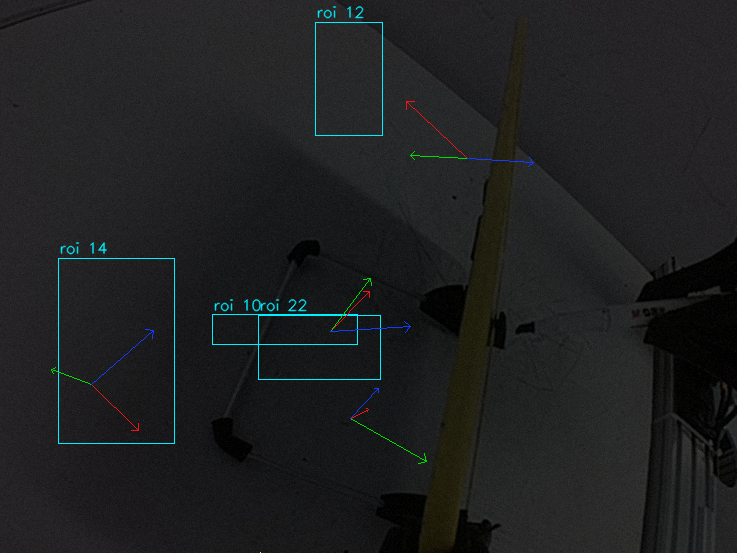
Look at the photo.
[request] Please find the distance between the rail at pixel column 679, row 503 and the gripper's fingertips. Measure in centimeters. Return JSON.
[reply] {"answer_cm": 42.6}
